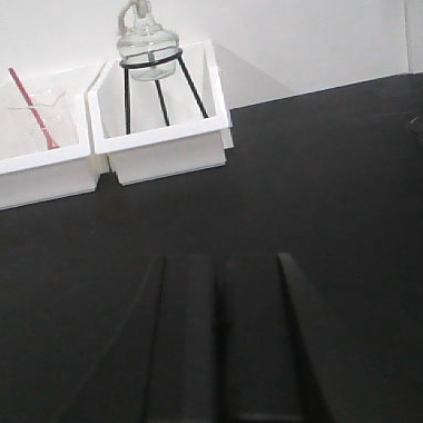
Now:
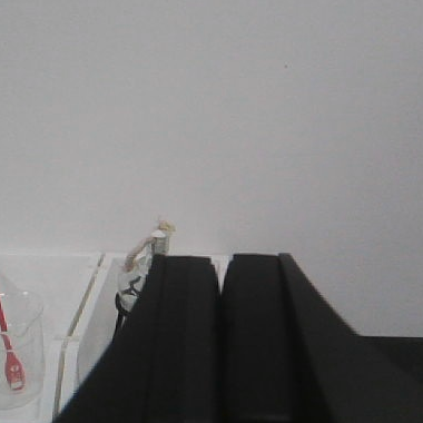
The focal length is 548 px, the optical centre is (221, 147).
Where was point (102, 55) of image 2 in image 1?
out of view
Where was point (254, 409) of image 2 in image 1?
on the gripper
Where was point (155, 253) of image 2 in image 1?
[139, 12]
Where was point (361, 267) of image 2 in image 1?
[325, 21]
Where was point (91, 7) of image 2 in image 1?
out of view
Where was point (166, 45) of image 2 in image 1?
out of view
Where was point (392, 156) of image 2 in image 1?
out of view
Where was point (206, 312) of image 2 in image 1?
on the gripper
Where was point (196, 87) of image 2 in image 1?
out of view
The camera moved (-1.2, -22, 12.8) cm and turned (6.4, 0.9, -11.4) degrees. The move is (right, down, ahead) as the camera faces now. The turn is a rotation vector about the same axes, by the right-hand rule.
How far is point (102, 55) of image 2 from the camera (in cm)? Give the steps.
Same point in image 1: out of view, so can't triangulate
Estimated depth ≈ 63.5 cm
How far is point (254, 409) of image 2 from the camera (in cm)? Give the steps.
Same point in image 1: it moves with the camera, so can't triangulate
Estimated depth ≈ 7.5 cm
